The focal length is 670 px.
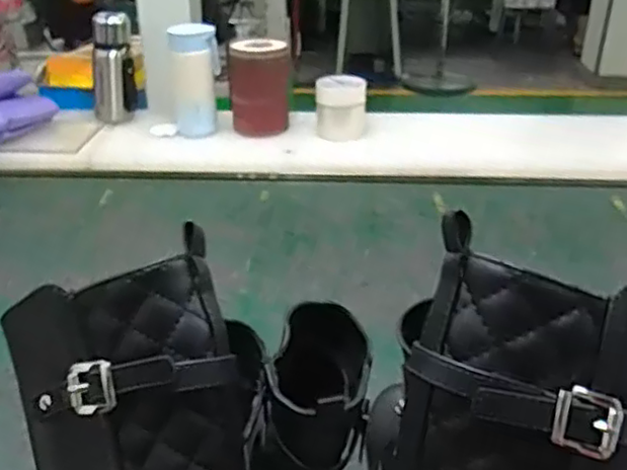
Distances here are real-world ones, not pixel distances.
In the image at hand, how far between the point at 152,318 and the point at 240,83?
962 mm

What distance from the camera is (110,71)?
1205mm

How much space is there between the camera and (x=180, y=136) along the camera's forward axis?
1205mm

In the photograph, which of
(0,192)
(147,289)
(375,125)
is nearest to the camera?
(147,289)

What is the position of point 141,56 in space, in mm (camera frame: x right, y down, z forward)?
(-345, -358, 1330)

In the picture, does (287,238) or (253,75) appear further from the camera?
(253,75)

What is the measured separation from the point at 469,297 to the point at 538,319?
0.91 inches

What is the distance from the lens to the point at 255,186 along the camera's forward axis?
109.9cm

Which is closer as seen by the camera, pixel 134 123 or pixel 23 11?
pixel 134 123

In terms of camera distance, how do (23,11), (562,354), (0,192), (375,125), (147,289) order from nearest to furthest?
(562,354) → (147,289) → (0,192) → (375,125) → (23,11)

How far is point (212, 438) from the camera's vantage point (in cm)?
25.1

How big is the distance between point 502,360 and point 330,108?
0.975 m

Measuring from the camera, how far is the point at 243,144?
1.179 meters

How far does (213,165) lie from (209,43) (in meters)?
0.207

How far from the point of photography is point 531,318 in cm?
22.4

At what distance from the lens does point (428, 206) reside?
1.052m

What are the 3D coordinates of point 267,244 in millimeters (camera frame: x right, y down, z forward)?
(-65, 14, 950)

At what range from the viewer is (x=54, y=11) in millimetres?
1982

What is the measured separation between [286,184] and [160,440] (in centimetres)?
86.7

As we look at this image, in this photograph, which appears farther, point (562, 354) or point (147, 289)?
point (147, 289)

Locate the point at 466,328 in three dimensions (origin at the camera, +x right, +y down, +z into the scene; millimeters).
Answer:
(52, 32, 232)

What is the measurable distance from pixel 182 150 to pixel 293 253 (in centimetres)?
36.4

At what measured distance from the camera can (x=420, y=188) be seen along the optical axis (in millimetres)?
1070
